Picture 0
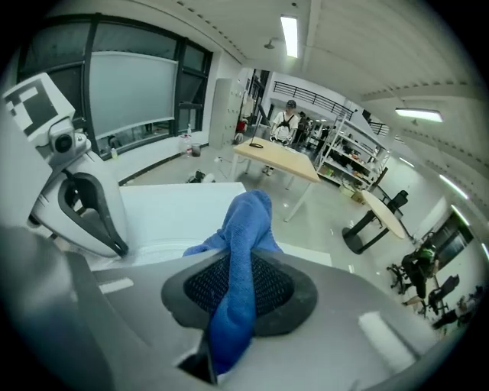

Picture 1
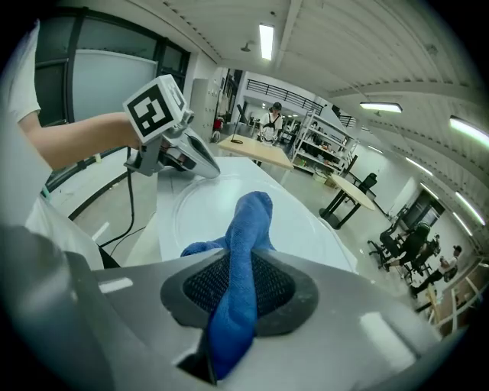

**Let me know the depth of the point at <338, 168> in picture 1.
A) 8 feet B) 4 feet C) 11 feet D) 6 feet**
C

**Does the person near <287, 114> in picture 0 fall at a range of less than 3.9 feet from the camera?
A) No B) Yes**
A

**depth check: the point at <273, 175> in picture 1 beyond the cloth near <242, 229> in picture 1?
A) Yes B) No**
A

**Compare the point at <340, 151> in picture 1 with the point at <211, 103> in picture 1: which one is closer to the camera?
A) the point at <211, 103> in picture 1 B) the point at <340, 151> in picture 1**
A

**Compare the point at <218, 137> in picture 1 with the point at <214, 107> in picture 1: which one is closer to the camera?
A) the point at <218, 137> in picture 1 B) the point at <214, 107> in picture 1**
B

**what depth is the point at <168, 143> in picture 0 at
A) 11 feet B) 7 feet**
B

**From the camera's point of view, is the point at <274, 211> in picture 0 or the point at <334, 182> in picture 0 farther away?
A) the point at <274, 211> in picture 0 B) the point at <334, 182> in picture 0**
B

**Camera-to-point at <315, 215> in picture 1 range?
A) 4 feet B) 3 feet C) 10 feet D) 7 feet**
D

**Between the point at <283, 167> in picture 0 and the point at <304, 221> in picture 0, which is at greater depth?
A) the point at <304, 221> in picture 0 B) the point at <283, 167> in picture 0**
A

